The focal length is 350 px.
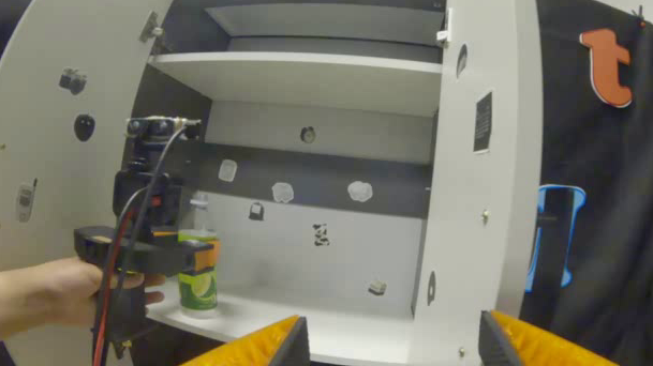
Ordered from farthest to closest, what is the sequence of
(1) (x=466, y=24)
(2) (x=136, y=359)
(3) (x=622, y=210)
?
(3) (x=622, y=210) → (2) (x=136, y=359) → (1) (x=466, y=24)

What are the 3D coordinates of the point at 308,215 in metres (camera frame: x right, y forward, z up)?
(-0.038, 0.695, -0.075)

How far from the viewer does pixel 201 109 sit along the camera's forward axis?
0.684 meters

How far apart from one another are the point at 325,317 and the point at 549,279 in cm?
56.5

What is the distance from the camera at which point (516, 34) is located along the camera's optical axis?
14.3cm

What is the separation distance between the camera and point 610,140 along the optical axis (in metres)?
0.660

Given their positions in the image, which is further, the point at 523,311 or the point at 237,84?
the point at 523,311

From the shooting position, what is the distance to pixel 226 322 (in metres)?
0.505

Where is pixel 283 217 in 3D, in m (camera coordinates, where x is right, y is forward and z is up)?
(-0.090, 0.702, -0.081)

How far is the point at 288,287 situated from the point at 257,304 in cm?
10.3

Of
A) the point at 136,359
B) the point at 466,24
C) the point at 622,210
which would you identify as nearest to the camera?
the point at 466,24

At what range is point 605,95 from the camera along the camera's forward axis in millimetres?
657

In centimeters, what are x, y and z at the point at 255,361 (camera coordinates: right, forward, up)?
(-2.9, 10.9, -7.3)

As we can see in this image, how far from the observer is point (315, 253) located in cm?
69.2

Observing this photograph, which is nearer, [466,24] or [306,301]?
[466,24]

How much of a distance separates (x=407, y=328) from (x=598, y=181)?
632 mm

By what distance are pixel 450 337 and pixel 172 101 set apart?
59.9 cm

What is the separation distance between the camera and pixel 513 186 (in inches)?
5.52

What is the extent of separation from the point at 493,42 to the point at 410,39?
0.508m

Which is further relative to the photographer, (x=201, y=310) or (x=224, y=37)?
(x=224, y=37)

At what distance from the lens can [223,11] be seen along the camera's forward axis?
0.577 metres

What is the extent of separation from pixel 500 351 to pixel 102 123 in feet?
1.673

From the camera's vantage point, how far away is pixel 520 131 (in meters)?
0.140
